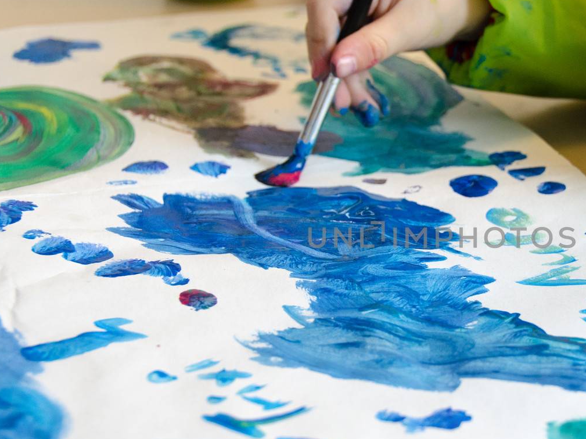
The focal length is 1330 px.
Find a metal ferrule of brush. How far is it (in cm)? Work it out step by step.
Position in the image: (319, 108)
Opposite edges: (305, 143), (333, 74)
Size in pixels = √((333 − 305)² + (143 − 74)²) = 74 px
True size ≈ 3.7 cm
Depth = focal length × true size ÷ size in pixels = 1330 × 3.7 ÷ 74 = 66.5 cm
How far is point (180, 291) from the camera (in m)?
0.561
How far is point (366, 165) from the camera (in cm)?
67.7
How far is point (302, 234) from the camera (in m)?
0.609
